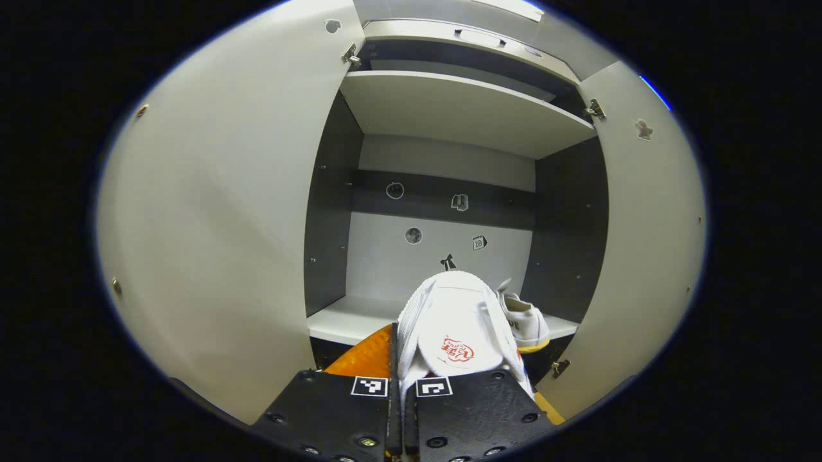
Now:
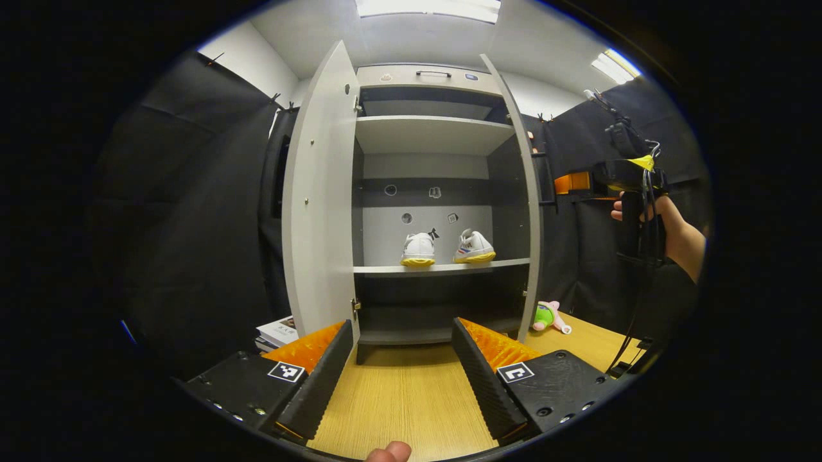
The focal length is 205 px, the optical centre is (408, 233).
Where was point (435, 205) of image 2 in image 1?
[457, 221]
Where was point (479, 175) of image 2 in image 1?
[523, 186]
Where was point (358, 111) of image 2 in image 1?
[353, 64]
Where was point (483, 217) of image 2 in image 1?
[519, 247]
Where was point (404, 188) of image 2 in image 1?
[415, 190]
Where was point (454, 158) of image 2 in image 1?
[494, 156]
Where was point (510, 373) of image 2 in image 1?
on the gripper
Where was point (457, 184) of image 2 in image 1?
[493, 194]
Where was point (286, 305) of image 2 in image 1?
hidden
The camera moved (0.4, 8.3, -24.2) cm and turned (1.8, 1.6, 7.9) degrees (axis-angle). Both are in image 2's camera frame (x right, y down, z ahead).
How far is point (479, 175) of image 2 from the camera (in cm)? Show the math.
In image 1: (523, 186)
Lens distortion: too large to triangulate
Depth by eye ≈ 73.4 cm
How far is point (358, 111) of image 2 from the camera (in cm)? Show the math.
In image 1: (353, 64)
Lens distortion: too large to triangulate
Depth by eye ≈ 49.2 cm
